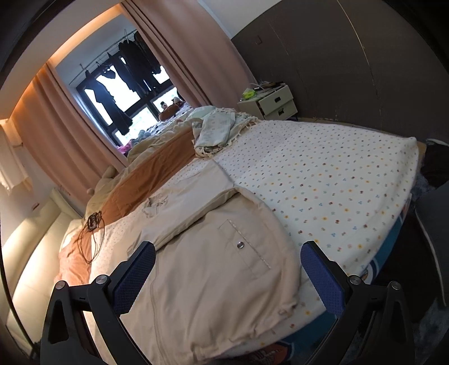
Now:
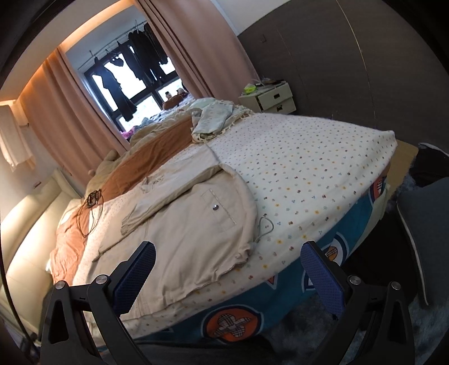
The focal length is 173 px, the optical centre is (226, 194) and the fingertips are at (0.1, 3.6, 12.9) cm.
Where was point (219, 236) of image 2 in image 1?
[252, 285]
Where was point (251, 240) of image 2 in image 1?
[296, 292]
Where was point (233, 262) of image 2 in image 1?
[276, 318]
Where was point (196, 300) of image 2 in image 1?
[231, 353]
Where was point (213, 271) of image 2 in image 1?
[252, 328]
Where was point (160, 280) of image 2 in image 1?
[186, 334]
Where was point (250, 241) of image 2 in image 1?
[295, 294]
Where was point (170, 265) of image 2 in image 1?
[196, 318]
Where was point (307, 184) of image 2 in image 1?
[345, 212]
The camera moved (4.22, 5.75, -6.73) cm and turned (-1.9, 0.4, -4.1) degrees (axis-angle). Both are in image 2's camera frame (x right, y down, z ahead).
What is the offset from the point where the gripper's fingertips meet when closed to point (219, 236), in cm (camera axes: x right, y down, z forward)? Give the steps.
Same point in image 1: (252, 285)
Lens distortion: too large to triangulate
Estimated depth ≈ 30.8 cm
Right of the camera ≈ -1.4 cm
Down from the camera ≈ 7.8 cm
From the fingertips = (right, down, depth) - fingertips = (-1.4, 7.8, 30.8) - (0.1, 3.6, 12.9) = (-1.5, 4.2, 17.9) cm
Between the fingers? no
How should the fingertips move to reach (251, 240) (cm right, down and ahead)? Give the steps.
Same point in image 1: (296, 292)
Lens distortion: too large to triangulate
Estimated depth ≈ 25.9 cm
Right of the camera ≈ 3.9 cm
Down from the camera ≈ 7.1 cm
From the fingertips = (right, down, depth) - fingertips = (3.9, 7.1, 25.9) - (0.1, 3.6, 12.9) = (3.8, 3.5, 13.0) cm
Between the fingers? no
